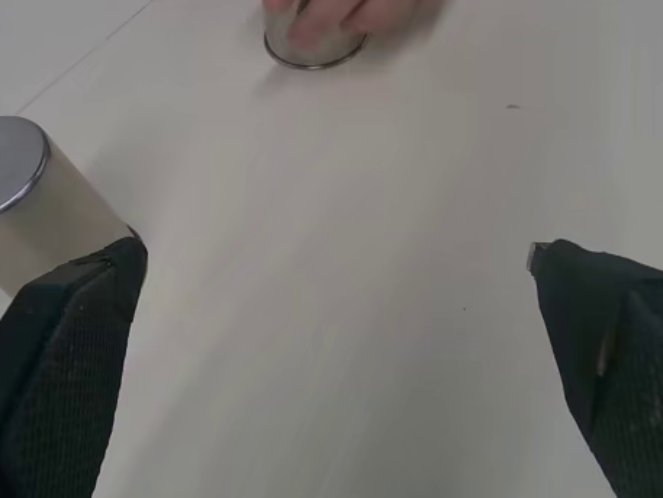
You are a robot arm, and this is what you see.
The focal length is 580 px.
- Order the spot at (25,321) and the spot at (264,83) by distance to the camera: which is closest?
- The spot at (25,321)
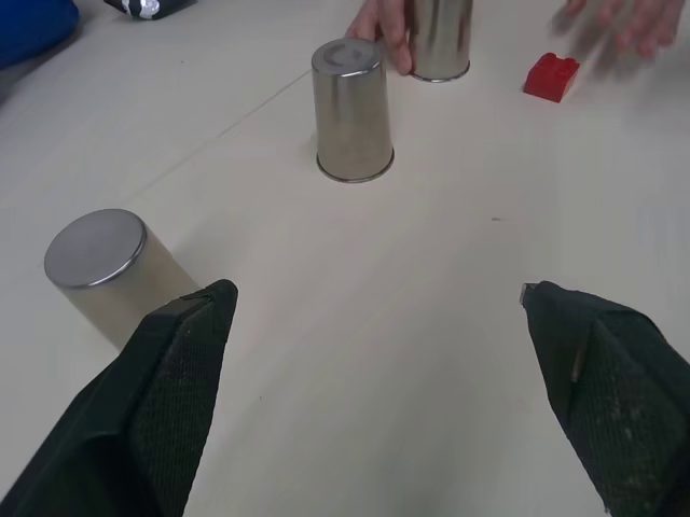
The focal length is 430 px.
- Order the spot at (551,67) and the spot at (308,415) by distance to the camera: which is closest?
- The spot at (308,415)
